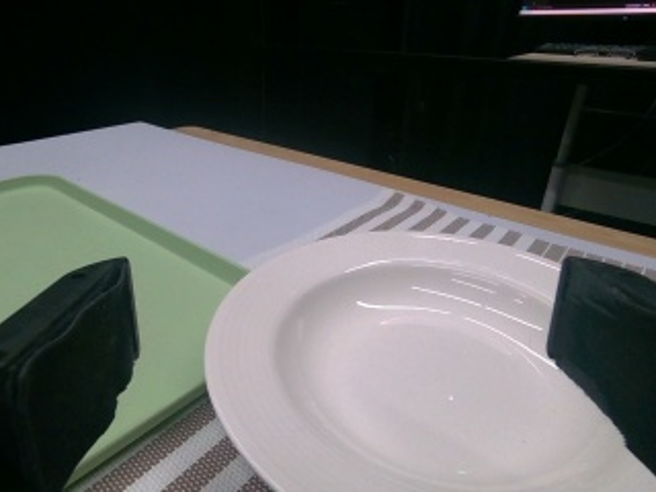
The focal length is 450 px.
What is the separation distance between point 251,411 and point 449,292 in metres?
0.151

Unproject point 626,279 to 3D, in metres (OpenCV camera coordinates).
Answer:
(0.054, 0.006, 0.083)

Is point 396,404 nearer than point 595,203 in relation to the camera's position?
Yes

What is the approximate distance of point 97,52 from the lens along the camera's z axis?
3.002 ft

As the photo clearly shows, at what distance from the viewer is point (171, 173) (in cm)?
51.1

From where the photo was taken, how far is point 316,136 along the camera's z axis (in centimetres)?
173.5

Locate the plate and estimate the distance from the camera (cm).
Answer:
(421, 359), 23.4 cm

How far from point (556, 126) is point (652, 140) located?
29.5cm

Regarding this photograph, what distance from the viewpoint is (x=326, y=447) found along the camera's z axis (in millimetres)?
160

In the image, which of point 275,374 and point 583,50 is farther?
point 583,50

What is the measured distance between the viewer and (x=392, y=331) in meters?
0.253

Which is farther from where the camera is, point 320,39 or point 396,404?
point 320,39

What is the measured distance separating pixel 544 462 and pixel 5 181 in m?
0.505

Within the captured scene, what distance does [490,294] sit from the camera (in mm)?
264

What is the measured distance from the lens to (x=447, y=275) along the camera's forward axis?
277 millimetres

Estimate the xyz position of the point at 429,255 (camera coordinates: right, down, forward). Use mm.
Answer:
(64, 6, 286)

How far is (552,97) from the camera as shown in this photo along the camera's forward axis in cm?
167.0

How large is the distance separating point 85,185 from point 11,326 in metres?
0.461
